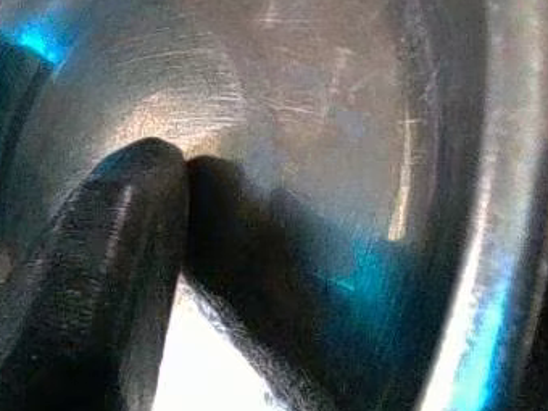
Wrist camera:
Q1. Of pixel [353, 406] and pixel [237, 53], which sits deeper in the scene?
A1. pixel [237, 53]

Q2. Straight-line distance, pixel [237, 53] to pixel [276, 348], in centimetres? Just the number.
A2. 4.8

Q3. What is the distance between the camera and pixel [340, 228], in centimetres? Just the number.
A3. 8.8

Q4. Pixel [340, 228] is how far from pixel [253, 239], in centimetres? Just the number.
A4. 1.5

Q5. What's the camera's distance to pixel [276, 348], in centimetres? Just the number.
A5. 9.7

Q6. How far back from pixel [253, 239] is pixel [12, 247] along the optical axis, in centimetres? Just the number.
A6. 4.0

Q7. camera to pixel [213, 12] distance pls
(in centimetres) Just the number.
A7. 11.0

